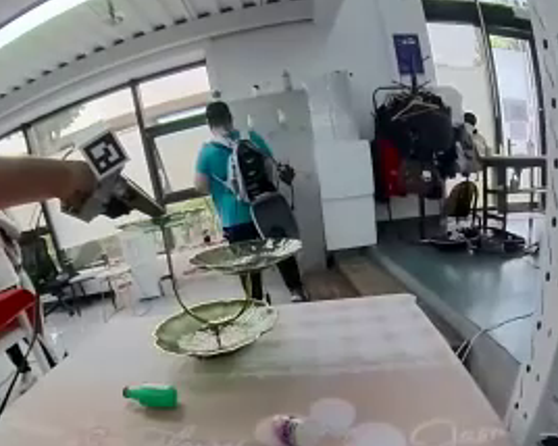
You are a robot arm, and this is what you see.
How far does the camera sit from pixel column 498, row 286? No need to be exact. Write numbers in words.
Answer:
one hundred eighty-two centimetres
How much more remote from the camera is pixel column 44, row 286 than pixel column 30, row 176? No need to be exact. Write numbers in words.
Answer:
two hundred seventy-one centimetres
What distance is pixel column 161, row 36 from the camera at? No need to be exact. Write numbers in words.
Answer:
three hundred twenty-four centimetres
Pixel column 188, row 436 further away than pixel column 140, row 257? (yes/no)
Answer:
no
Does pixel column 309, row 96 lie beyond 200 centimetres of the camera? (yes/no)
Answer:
yes
